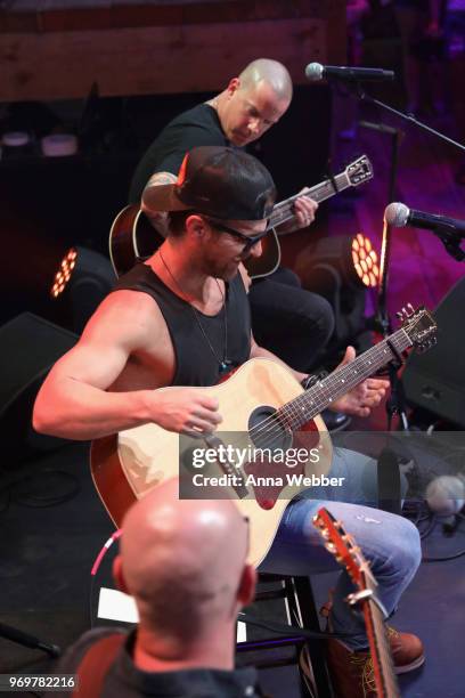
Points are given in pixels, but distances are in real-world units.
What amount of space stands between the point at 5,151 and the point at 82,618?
3049 mm

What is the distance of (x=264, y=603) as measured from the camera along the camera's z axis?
12.6ft

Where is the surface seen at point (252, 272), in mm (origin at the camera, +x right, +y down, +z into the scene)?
(93, -360, 4684)

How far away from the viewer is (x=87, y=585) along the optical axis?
396cm

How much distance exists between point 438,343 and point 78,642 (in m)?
3.14

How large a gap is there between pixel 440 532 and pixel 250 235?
1.83m

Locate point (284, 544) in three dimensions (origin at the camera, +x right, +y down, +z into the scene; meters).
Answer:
(0.16, 0.59, 3.04)

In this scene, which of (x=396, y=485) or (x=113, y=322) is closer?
(x=113, y=322)

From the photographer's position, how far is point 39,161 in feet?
18.8

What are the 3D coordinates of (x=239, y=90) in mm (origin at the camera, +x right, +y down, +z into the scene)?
(33, -1148, 4445)

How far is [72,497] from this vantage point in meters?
4.58

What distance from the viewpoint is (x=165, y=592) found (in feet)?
5.56

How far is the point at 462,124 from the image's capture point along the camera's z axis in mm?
8281

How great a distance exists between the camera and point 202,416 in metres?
2.64

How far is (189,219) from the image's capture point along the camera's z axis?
2.96 metres

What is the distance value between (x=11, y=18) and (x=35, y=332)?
7.75ft

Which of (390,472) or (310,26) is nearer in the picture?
(390,472)

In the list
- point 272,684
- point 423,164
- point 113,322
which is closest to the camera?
point 113,322

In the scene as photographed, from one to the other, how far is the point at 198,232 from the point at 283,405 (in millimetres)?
611

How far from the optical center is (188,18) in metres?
6.34

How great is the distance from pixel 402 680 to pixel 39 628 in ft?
4.41

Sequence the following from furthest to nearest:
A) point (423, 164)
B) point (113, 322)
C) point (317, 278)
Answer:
1. point (423, 164)
2. point (317, 278)
3. point (113, 322)

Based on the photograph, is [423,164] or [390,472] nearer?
[390,472]
